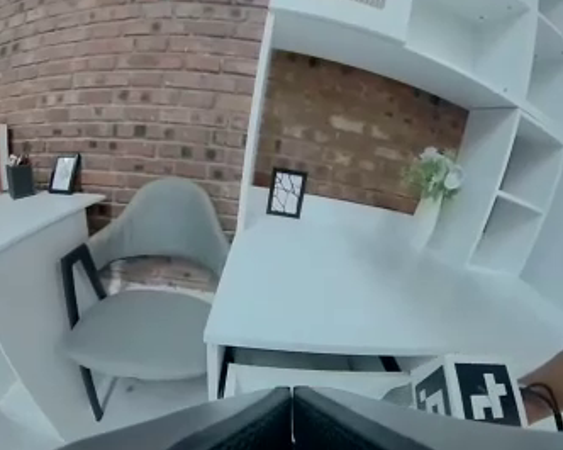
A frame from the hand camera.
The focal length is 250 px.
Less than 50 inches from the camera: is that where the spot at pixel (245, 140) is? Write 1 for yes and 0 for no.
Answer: 1
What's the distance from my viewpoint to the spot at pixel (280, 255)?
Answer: 21.6 inches
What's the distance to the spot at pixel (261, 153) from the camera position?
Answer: 34.3 inches
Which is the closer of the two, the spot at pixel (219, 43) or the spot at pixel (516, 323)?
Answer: the spot at pixel (516, 323)
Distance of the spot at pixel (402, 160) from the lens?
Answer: 35.4 inches
